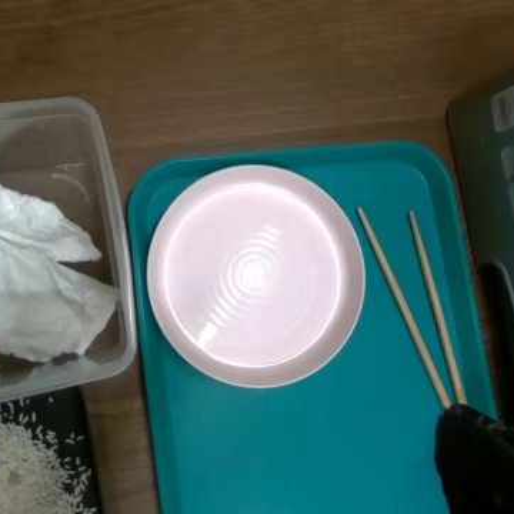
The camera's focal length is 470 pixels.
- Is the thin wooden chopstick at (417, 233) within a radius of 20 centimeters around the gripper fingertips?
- no
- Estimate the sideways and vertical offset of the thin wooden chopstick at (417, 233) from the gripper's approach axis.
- Go 7.5 inches right and 3.9 inches down.
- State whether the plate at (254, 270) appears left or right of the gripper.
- Looks like right.
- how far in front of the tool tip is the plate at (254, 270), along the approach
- About 11.3 inches.
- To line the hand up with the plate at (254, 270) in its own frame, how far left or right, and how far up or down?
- Shift 1.3 inches right and 4.5 inches down.
